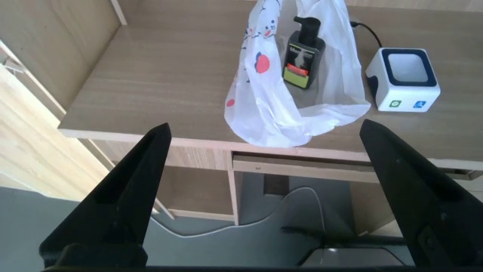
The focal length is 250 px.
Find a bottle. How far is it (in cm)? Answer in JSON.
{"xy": [306, 46], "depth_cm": 43.7}
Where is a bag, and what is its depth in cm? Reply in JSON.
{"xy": [277, 114], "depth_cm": 35.9}
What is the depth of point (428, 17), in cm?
66.9
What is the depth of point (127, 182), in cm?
9.0
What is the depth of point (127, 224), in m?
0.09
